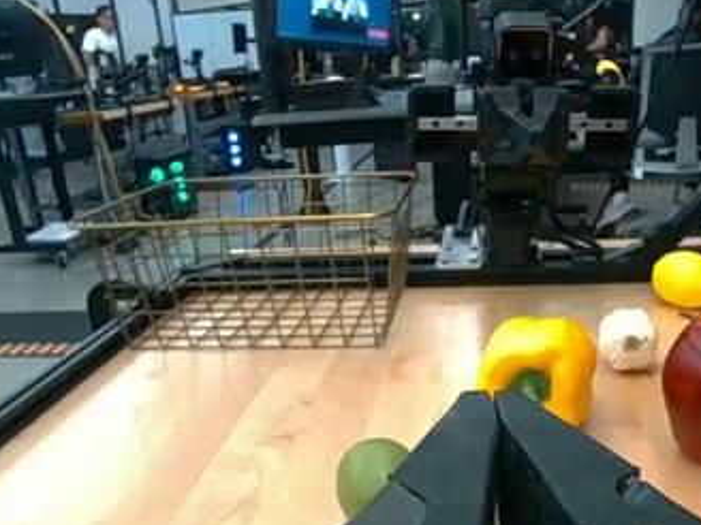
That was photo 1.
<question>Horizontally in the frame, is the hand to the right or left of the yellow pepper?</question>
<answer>left</answer>
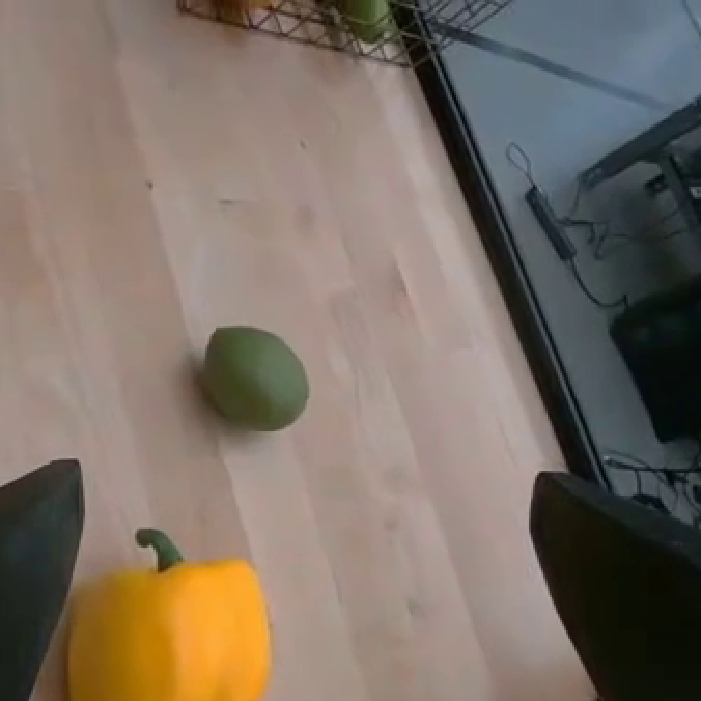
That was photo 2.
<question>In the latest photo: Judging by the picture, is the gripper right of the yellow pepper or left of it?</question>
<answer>right</answer>
